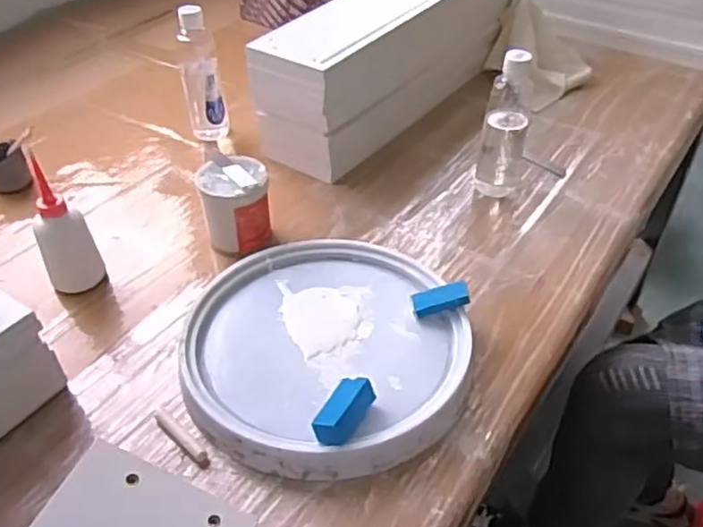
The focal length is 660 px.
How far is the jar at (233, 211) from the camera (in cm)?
80.4
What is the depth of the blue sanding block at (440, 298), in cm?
69.1
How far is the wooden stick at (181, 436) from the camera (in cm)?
61.7
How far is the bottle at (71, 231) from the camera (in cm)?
74.1
